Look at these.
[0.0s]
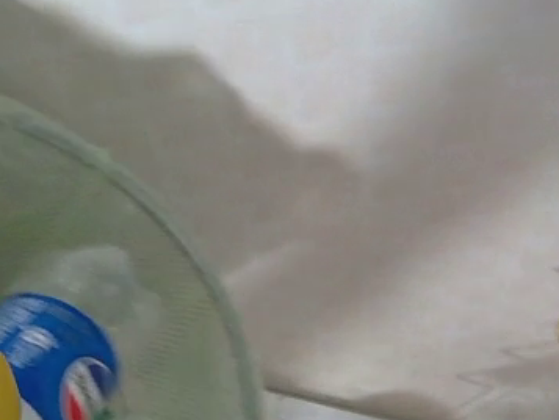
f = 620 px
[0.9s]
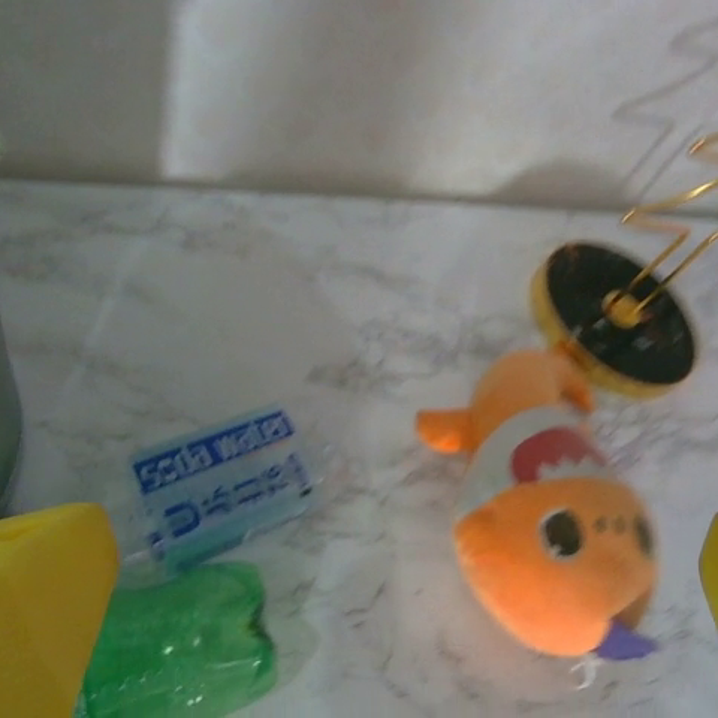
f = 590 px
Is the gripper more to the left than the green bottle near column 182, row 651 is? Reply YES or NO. NO
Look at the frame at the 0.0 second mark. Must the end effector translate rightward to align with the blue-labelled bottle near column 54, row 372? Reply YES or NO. NO
